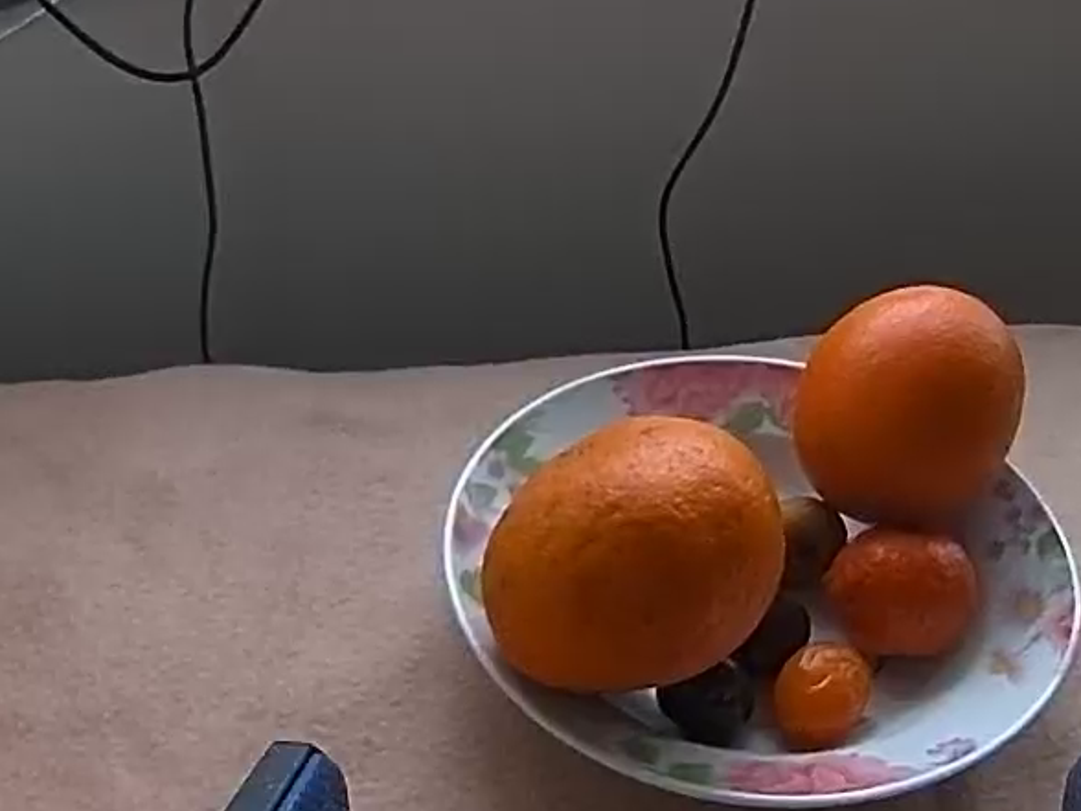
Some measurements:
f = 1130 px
If the white floral plate located at <936, 714> swapped spots with whatever lies at the centre of the frame, would the centre item head left or right?

right

Would rotating the camera to the right push the white floral plate located at <936, 714> further from the centre of view?

no

